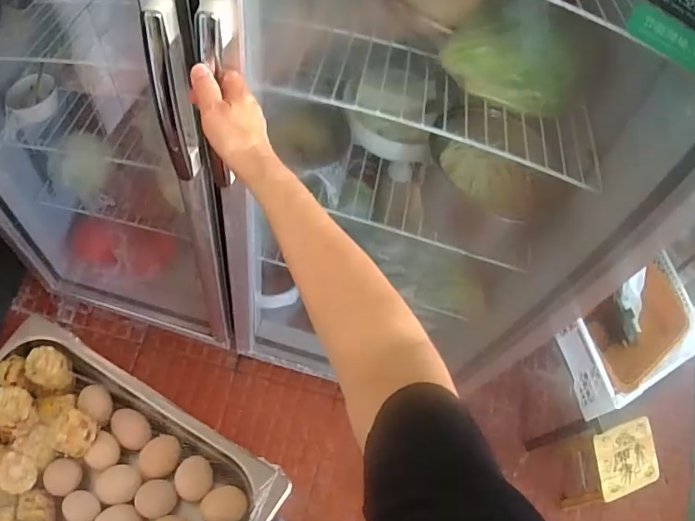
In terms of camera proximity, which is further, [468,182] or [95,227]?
[95,227]

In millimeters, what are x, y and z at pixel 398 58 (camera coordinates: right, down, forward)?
(95, -318, 767)

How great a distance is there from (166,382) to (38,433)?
37.05 inches

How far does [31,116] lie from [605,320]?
53.56 inches

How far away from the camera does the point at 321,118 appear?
93.5cm

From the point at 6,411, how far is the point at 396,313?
0.390 m

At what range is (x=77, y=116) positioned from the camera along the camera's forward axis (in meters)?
0.940

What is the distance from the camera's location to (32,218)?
3.595ft

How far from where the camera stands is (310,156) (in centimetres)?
91.6

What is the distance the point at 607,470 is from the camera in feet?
4.127

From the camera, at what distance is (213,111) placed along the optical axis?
44.4cm

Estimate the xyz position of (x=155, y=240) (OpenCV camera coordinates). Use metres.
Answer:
(-0.496, -0.059, 1.271)

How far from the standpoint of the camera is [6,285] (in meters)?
1.360

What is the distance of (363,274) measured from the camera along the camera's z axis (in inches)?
15.69

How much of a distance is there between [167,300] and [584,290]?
108.6 cm

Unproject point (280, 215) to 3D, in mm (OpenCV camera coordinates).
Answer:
(-58, -39, 444)

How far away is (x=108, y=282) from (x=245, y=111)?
1008mm

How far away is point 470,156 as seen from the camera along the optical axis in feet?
2.853

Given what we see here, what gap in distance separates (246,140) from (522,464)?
1377 millimetres
